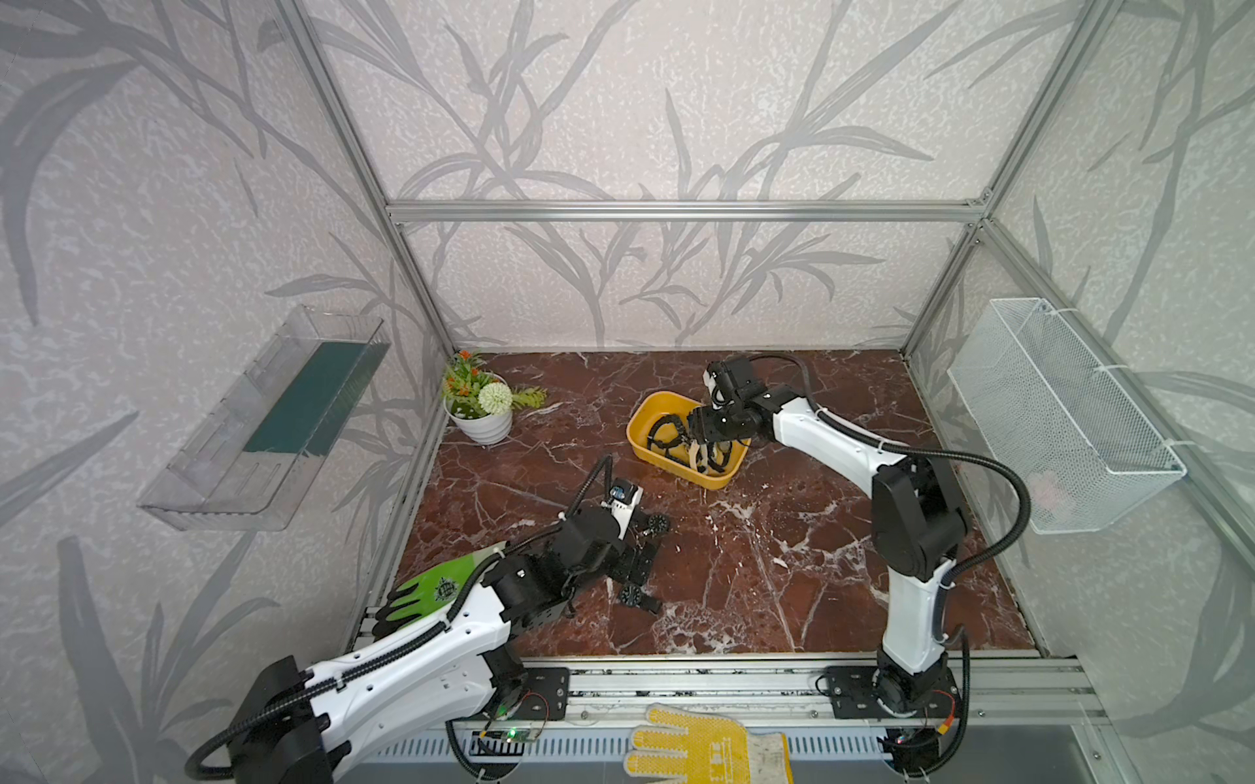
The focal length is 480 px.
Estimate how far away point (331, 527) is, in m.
0.837
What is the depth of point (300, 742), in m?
0.396
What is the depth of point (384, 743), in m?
0.512
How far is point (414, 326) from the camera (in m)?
1.119
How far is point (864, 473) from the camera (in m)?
0.548
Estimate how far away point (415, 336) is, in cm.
112.3
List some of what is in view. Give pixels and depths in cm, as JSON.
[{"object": "potted artificial plant", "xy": [478, 402], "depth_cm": 94.1}]
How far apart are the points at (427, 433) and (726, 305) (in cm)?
77.4
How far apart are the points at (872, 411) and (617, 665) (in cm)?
76.5
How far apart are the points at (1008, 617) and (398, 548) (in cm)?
110.9
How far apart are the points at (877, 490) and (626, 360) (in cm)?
79.0
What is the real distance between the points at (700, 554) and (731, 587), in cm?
7.9
